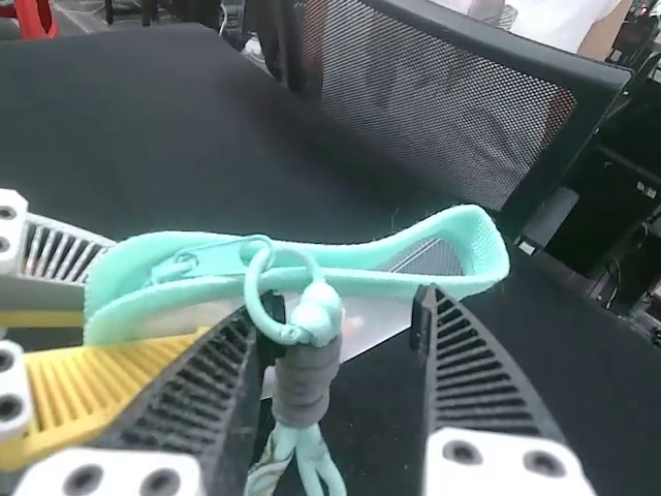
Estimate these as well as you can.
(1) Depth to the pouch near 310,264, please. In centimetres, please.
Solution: 13.3 cm
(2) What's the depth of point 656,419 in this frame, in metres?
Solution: 0.371 m
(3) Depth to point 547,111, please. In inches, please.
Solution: 21.3 in
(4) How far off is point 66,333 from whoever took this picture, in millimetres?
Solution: 310 mm
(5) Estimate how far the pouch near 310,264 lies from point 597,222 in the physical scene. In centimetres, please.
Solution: 198.2 cm
